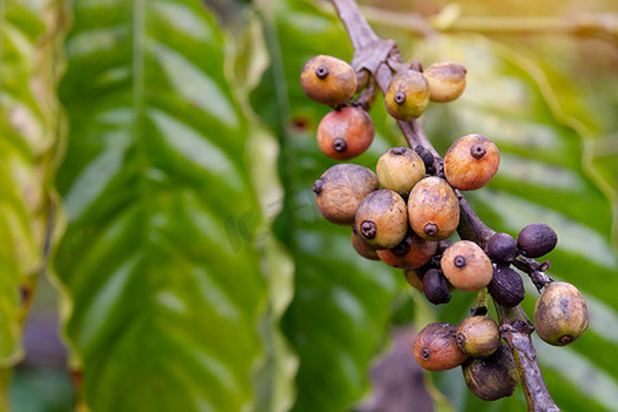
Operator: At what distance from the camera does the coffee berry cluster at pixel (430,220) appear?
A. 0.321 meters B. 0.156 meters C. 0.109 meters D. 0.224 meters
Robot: D
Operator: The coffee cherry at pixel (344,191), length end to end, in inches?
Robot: 0.6 inches
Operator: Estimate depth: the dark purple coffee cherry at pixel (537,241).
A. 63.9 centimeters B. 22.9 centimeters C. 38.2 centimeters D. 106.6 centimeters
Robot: B
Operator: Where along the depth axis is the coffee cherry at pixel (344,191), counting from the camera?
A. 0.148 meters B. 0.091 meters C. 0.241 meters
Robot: C
